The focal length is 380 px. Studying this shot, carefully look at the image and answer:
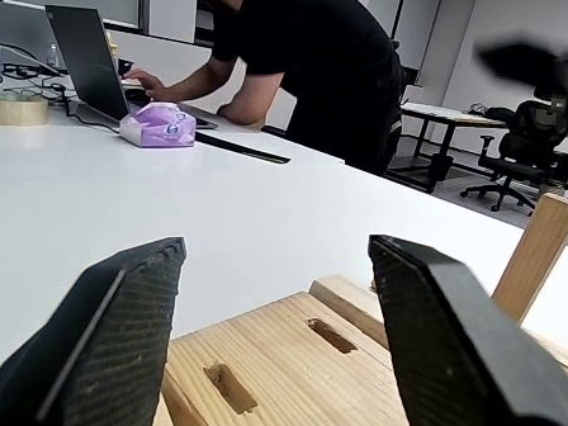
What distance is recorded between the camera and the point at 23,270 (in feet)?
1.001

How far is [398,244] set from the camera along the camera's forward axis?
0.090 m

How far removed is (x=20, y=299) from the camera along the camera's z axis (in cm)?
27.1

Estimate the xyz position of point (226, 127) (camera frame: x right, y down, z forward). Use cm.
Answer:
(-16.0, -23.7, 106.3)

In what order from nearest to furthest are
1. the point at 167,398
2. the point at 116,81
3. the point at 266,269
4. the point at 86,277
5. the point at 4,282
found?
the point at 86,277
the point at 167,398
the point at 4,282
the point at 266,269
the point at 116,81

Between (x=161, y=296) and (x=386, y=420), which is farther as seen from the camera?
(x=386, y=420)

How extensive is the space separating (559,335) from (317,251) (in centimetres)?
23.8

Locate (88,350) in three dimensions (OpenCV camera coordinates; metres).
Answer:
(-0.029, 0.020, 0.055)

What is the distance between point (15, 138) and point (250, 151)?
434mm

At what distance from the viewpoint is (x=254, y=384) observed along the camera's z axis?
0.212 meters

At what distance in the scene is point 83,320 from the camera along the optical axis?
0.059m

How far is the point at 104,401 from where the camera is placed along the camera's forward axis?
5.9 cm

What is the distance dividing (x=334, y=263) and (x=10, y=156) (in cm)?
49.4

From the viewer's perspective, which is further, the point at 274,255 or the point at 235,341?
the point at 274,255

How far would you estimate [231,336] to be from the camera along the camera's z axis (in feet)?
0.802

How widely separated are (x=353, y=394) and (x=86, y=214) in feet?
1.124

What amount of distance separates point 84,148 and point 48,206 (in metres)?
0.263

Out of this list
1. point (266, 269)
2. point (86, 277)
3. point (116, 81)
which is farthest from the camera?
point (116, 81)

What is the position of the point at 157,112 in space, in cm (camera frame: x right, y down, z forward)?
(-24.5, -19.6, 74.1)

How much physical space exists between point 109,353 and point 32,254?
33.1 centimetres

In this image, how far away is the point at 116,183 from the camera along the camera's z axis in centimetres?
52.6

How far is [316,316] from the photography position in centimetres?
28.4
